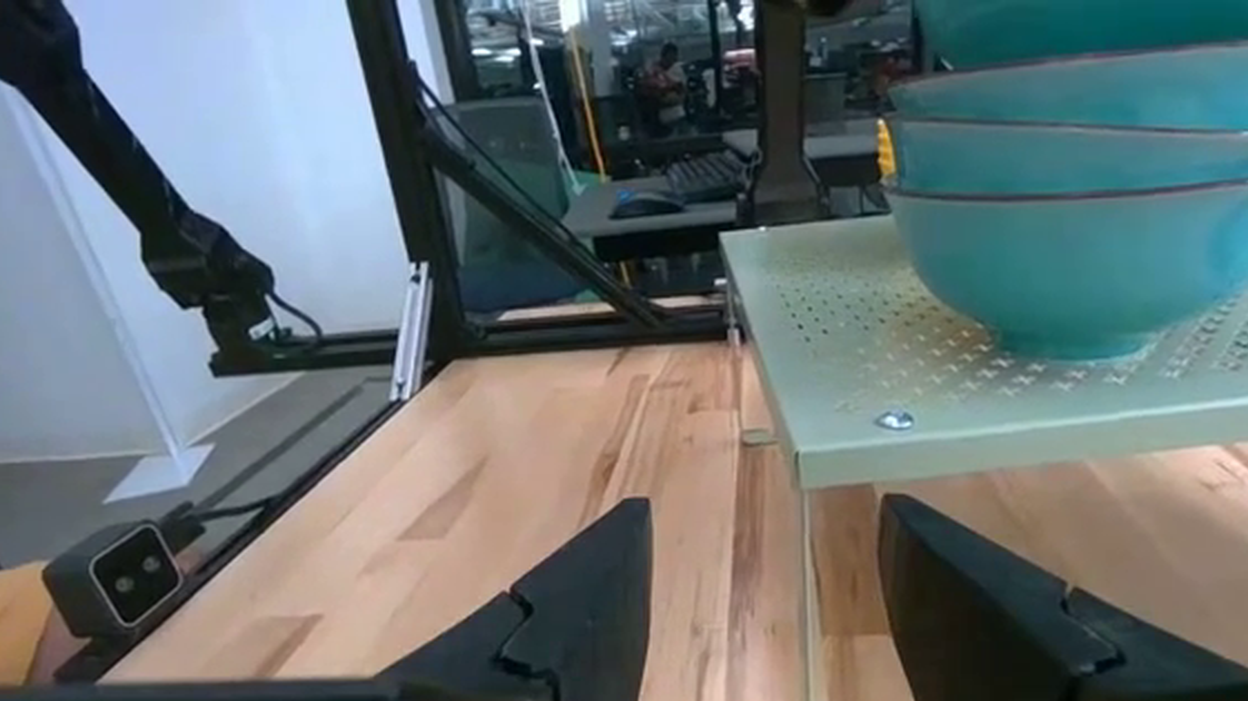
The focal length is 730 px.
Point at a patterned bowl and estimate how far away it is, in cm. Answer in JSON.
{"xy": [1237, 85], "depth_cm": 16.0}
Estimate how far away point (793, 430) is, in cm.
20.0
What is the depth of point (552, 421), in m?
0.610
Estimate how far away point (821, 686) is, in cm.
31.3
